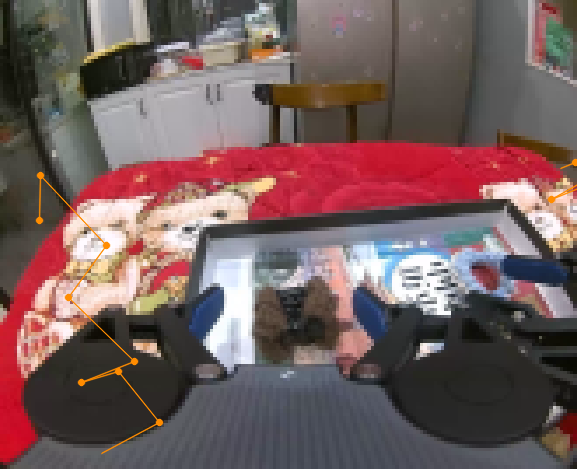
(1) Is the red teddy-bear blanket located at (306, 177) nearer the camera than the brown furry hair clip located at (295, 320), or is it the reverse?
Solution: brown furry hair clip
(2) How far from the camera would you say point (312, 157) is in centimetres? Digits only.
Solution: 38.0
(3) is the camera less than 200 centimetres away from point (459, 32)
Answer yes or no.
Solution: yes
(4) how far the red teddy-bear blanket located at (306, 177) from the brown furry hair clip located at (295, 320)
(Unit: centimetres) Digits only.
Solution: 22.9
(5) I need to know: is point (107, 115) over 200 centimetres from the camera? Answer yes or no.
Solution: no
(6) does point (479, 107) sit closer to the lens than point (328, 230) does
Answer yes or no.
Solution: no
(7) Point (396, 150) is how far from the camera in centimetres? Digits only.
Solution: 39.7
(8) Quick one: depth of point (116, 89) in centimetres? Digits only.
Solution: 127.7
